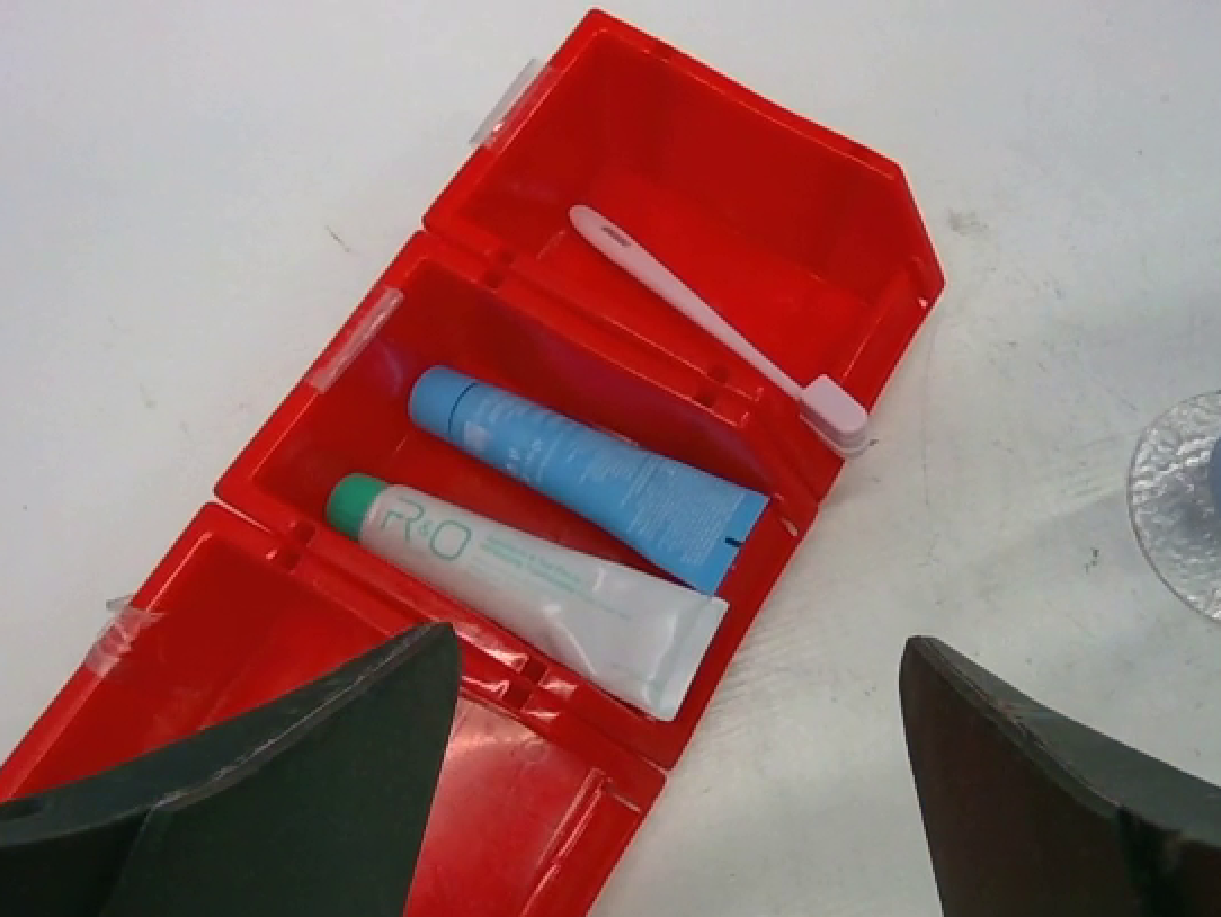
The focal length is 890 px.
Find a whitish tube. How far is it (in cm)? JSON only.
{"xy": [530, 593], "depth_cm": 32.1}
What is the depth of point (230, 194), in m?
0.402
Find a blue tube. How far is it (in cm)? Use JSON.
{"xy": [586, 476], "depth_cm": 33.6}
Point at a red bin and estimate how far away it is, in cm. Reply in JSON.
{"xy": [665, 91], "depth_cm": 35.8}
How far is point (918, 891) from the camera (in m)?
0.351
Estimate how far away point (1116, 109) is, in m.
0.455
